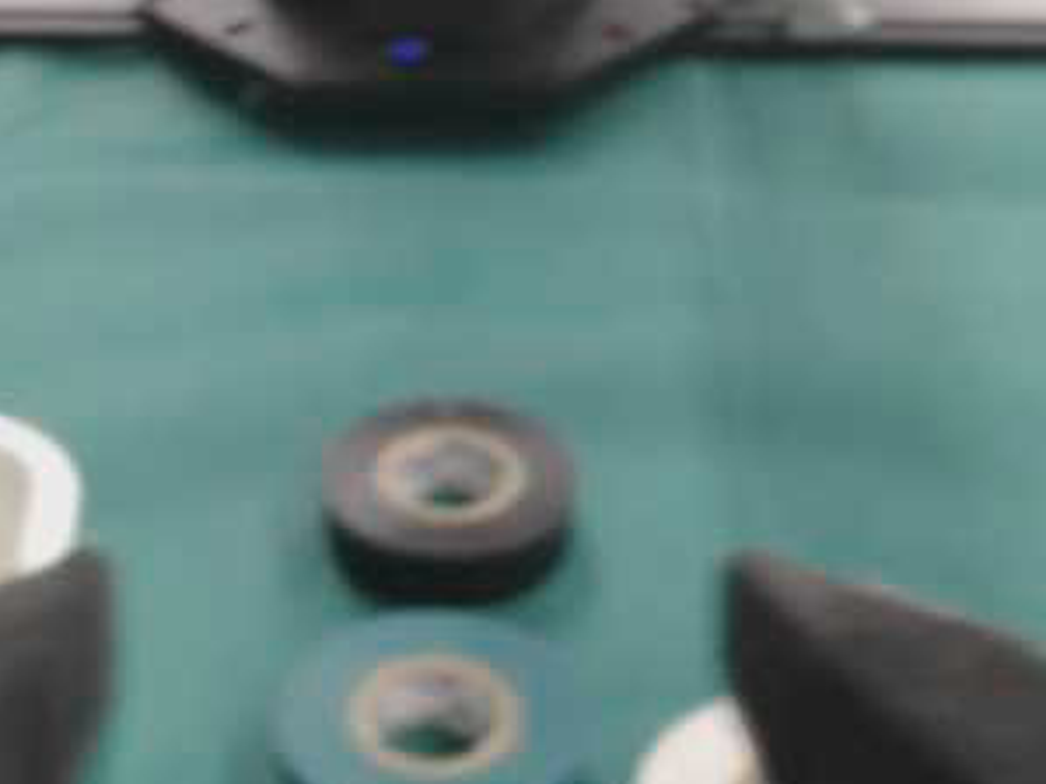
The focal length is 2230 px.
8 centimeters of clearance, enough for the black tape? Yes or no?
yes
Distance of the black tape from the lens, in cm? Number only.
57.1
